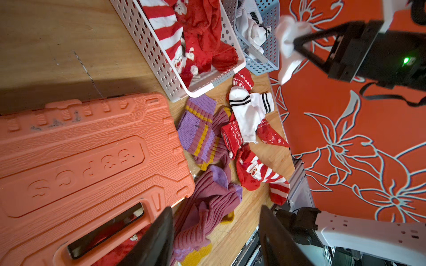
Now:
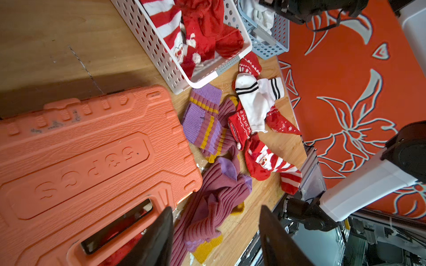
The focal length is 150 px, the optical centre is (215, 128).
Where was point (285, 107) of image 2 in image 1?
[275, 121]
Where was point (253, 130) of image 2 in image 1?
[244, 140]
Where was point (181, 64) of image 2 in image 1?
[180, 74]
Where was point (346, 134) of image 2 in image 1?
[330, 148]
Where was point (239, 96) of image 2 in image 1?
[233, 107]
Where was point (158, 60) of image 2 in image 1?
[158, 69]
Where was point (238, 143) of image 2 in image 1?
[230, 152]
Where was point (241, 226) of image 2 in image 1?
[231, 237]
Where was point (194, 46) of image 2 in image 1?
[192, 59]
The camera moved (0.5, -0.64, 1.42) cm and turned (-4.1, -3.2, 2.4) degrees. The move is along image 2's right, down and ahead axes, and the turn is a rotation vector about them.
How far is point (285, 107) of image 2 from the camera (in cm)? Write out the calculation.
Match in image 1: (275, 121)
Lens distortion: small
Corrected for the turn = (275, 121) rotated by (4.1, 3.2, -2.4) degrees = (285, 107)
Disparity in x = 285 − 285 = 0 px, too small to triangulate
Depth ≈ 57.1 cm
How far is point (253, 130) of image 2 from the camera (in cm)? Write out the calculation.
Match in image 1: (244, 140)
Lens distortion: small
Corrected for the turn = (244, 140) rotated by (4.1, 3.2, -2.4) degrees = (253, 128)
Disparity in y = 128 − 130 = -2 px, too small to triangulate
Depth ≈ 39.2 cm
